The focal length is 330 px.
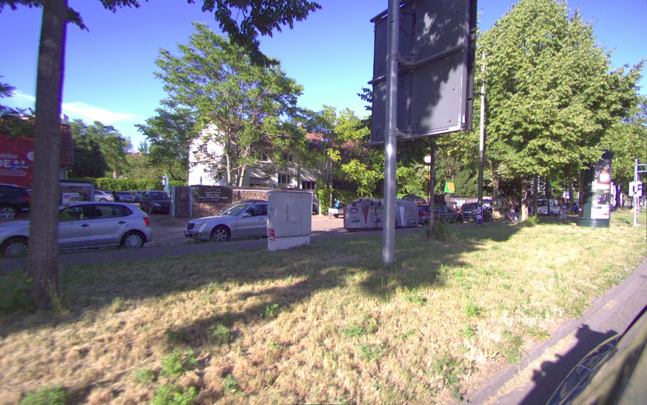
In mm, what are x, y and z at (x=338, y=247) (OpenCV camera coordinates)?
(478, 1154, 8213)

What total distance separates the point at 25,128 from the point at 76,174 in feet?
173

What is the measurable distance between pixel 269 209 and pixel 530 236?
9535mm

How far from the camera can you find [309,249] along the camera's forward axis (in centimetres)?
796

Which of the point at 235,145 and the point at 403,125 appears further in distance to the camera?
the point at 235,145

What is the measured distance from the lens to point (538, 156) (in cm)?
1469

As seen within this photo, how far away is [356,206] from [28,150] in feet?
57.0

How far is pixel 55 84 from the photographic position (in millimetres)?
3764

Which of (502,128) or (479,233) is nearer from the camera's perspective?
(479,233)

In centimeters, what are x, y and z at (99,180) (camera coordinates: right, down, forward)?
(-3644, -291, 5541)

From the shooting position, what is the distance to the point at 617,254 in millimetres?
8606

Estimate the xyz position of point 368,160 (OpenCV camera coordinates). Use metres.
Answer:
(5.29, -3.87, 35.56)

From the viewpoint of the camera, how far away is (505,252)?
313 inches

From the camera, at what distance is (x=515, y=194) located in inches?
2509

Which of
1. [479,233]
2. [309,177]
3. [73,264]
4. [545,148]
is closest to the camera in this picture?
[73,264]

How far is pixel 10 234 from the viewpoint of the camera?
7842 mm

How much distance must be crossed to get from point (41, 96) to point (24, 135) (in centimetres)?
1856

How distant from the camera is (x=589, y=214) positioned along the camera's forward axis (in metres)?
20.0

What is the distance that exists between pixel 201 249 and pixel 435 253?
584 centimetres

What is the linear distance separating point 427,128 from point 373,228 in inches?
386

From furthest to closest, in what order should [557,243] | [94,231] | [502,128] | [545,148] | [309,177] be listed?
1. [309,177]
2. [502,128]
3. [545,148]
4. [557,243]
5. [94,231]

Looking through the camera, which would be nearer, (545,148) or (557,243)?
(557,243)

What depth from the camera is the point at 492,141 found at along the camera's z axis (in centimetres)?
1780
